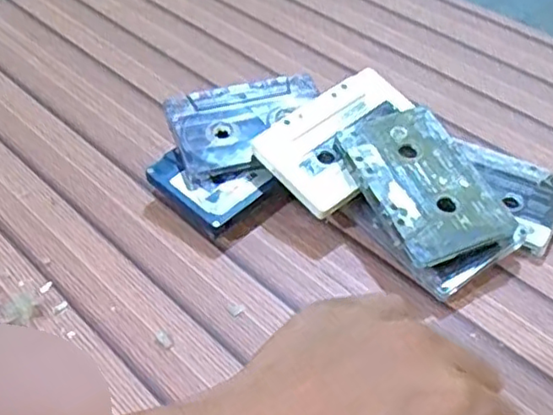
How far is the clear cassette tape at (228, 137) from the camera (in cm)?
39.9
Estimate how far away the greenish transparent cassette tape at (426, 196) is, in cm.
35.8
